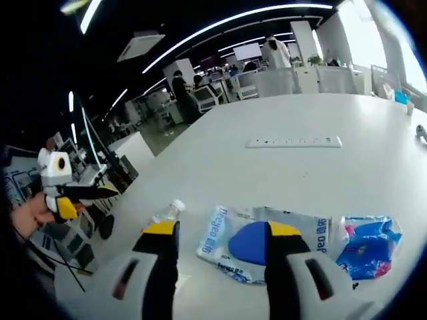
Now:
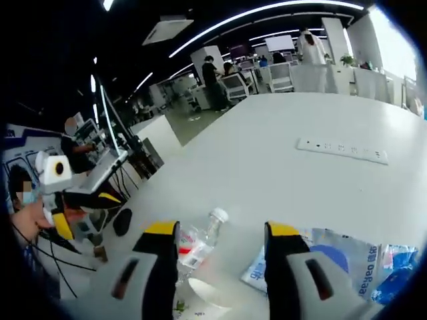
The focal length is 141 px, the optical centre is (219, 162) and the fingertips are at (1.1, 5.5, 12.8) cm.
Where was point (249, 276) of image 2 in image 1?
[201, 250]
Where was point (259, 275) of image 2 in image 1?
[209, 249]
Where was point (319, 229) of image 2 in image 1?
[259, 208]
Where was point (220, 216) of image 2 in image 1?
[178, 206]
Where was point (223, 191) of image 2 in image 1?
[184, 188]
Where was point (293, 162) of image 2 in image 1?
[243, 158]
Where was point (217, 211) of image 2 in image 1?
[176, 202]
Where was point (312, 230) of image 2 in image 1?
[253, 209]
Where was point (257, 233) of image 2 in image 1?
[208, 217]
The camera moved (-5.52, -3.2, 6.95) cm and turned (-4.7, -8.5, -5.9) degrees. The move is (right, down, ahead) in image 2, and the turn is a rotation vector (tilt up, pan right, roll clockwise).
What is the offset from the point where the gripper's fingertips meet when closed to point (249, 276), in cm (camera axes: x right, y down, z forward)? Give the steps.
Match in image 1: (201, 250)
Lens distortion: too large to triangulate
Depth ≈ 14.4 cm
Right of the camera ≈ 4.1 cm
Down from the camera ≈ 15.9 cm
Offset = (right, down, depth) − fingertips = (4.1, 15.9, 14.4) − (1.1, 5.5, 12.8) = (3.0, 10.4, 1.6) cm
Between the fingers? no
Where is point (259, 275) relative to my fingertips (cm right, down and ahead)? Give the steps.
Match in image 1: (209, 249)
Lens distortion: too large to triangulate
Depth ≈ 14.2 cm
Right of the camera ≈ 5.5 cm
Down from the camera ≈ 15.9 cm
Offset = (right, down, depth) − fingertips = (5.5, 15.9, 14.2) − (1.1, 5.5, 12.8) = (4.4, 10.4, 1.4) cm
Between the fingers? no
